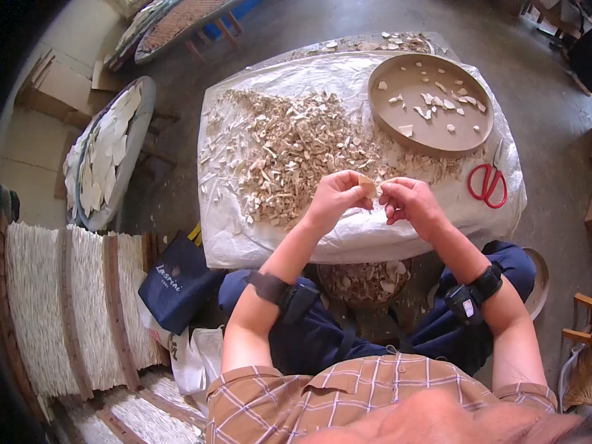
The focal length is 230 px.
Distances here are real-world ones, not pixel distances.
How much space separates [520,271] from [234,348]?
1.520 feet

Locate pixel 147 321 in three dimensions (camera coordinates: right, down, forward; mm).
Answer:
(-803, 491, 923)

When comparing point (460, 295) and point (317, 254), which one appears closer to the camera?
point (460, 295)

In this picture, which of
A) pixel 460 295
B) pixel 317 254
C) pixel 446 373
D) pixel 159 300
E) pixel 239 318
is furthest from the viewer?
pixel 159 300

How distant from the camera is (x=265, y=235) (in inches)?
20.00

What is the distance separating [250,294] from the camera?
0.32m

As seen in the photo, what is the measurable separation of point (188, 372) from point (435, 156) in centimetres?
109.3

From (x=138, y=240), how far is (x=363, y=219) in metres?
1.12

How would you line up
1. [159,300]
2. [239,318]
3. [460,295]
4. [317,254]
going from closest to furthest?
[460,295], [239,318], [317,254], [159,300]

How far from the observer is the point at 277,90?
560mm

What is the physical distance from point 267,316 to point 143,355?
1096mm

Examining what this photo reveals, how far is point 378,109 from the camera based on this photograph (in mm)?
443

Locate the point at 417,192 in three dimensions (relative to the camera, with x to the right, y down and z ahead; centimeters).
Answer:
(16.9, -4.4, 28.5)

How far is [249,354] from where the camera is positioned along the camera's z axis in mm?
268

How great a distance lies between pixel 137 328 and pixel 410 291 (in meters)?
1.27

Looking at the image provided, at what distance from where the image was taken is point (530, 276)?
0.710 ft

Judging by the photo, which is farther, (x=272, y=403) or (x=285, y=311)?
(x=285, y=311)

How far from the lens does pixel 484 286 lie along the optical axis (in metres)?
0.23

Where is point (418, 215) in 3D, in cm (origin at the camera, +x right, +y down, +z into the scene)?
(16.5, -1.1, 27.7)

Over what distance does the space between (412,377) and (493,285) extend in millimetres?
172

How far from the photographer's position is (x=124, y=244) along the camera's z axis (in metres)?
0.91

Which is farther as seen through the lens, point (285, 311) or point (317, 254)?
point (317, 254)

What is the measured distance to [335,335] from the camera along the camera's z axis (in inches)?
15.94
